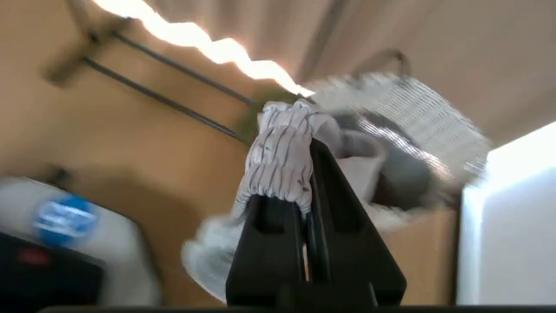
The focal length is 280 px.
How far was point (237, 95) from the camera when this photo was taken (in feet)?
3.576

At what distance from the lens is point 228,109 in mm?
1060

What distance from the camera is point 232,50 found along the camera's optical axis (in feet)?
3.762

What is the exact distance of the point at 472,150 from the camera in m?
0.692

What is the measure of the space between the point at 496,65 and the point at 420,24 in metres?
0.251

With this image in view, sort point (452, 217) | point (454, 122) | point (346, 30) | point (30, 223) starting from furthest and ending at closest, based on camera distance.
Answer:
point (452, 217) → point (346, 30) → point (454, 122) → point (30, 223)

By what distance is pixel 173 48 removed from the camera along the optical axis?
1.121 meters

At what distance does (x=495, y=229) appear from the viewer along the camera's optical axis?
0.895 m

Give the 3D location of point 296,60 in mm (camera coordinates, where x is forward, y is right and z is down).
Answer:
(1051, 74, -362)

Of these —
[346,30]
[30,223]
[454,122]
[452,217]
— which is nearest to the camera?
[30,223]

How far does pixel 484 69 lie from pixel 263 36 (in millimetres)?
714

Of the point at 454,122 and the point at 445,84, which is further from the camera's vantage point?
the point at 445,84

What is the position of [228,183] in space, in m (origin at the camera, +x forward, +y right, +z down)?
(0.934, -0.163, 0.089)

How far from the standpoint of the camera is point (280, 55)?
1088mm

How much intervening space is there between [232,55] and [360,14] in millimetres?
542

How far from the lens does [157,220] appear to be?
84.0cm

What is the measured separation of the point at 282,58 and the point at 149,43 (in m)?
0.532

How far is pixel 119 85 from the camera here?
997mm

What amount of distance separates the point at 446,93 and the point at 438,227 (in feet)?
1.699

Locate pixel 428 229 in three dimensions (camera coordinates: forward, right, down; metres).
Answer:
(1.080, 0.587, 0.279)

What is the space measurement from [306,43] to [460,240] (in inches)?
35.11

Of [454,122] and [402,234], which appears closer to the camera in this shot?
[454,122]
